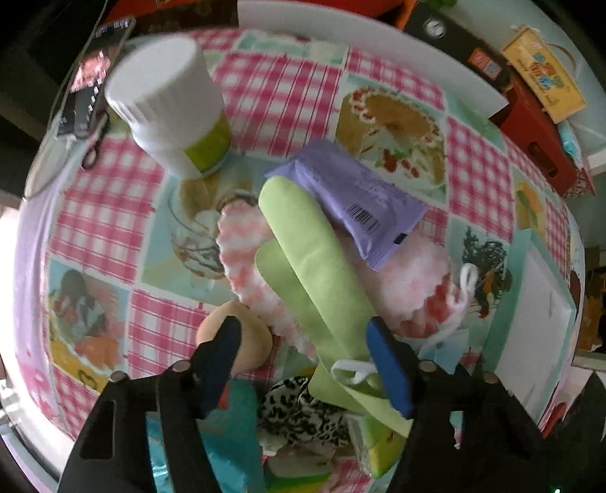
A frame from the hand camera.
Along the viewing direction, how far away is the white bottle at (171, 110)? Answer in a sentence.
Its depth is about 3.0 inches.

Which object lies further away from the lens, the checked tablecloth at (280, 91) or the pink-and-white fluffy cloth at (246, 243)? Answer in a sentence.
The checked tablecloth is the more distant one.

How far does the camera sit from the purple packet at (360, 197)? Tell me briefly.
Close to 5.1 inches.

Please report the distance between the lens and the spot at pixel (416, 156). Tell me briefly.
7.0 inches or so.

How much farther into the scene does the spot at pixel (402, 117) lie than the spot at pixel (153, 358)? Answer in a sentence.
The gap is 1.3 inches.

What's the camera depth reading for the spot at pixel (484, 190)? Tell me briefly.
Looks like 7.4 inches.

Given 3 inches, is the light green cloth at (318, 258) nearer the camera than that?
no

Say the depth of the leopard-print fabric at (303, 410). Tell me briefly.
Looks like 4.8 inches.

